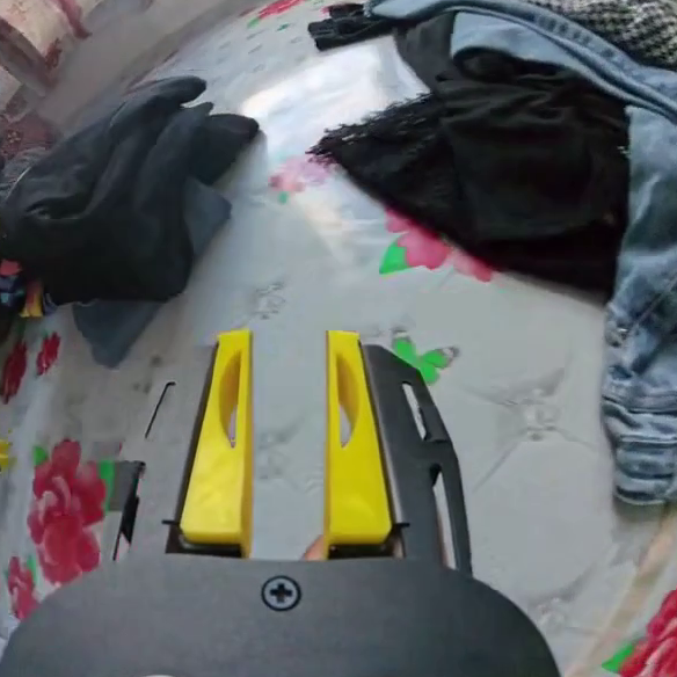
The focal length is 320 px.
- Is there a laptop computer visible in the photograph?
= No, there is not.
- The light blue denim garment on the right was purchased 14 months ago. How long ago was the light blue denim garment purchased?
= 14 months ago
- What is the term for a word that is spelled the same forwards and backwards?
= A palindrome
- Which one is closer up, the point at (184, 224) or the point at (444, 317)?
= point at (444, 317)
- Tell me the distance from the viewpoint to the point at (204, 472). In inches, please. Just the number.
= 2.6
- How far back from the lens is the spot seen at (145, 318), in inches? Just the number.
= 14.3
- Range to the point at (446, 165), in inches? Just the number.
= 11.5
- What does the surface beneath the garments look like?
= It is a pale, glossy covering printed with pink and red flowers and green leaves.
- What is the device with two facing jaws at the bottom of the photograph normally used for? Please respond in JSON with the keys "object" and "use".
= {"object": "gripper", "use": "grasping and holding objects"}
